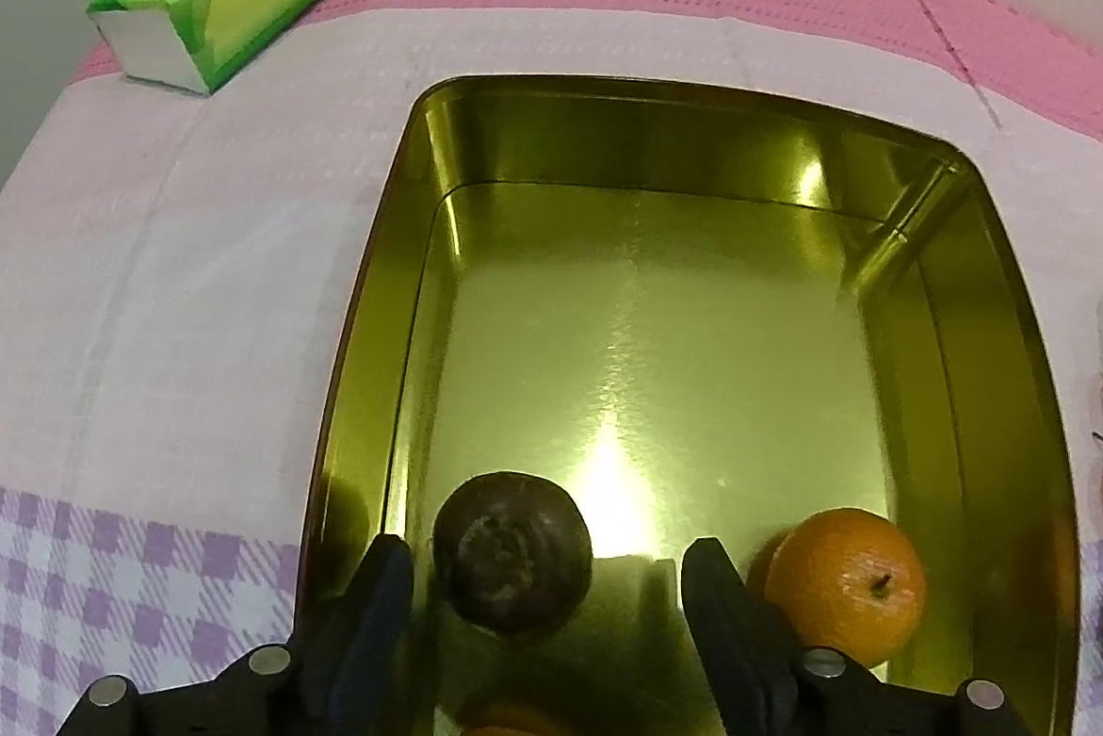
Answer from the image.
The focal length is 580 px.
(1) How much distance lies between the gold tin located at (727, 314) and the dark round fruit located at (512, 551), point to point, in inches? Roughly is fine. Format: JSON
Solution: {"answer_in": 4}
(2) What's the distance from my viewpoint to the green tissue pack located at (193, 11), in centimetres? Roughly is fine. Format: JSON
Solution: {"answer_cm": 18}
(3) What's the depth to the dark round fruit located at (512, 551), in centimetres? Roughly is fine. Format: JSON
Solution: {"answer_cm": 12}
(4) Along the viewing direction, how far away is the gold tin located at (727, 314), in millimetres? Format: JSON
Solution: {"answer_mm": 170}
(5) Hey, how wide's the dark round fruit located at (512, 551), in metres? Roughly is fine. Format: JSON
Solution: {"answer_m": 0.04}
